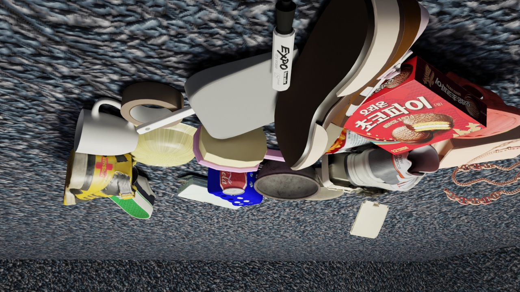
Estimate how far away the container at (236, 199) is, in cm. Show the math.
Opposite edges: (208, 191), (262, 196)
True span across the line of sight ≈ 12.5 cm
Apparent span = √((262 − 208)² + (196 − 191)²) = 54 px
Focal length ≈ 370 px
Depth = focal length × true span ÷ apparent span = 370 × 12.5 ÷ 54 = 85.6 cm
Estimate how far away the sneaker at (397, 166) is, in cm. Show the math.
Opposite edges: (345, 171), (438, 167)
True span across the line of sight ≈ 17.5 cm
Apparent span = √((438 − 345)² + (171 − 167)²) = 93 px
Depth = focal length × true span ÷ apparent span = 370 × 17.5 ÷ 93 = 69.6 cm
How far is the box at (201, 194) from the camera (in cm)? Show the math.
Opposite edges: (177, 191), (240, 206)
True span across the line of sight ≈ 16.8 cm
Apparent span = √((240 − 177)² + (206 − 191)²) = 65 px
Depth = focal length × true span ÷ apparent span = 370 × 16.8 ÷ 65 = 95.6 cm
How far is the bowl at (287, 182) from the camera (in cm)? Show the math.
Opposite edges: (256, 177), (320, 187)
True span across the line of sight ≈ 14.3 cm
Apparent span = √((320 − 256)² + (187 − 177)²) = 65 px
Depth = focal length × true span ÷ apparent span = 370 × 14.3 ÷ 65 = 81.4 cm
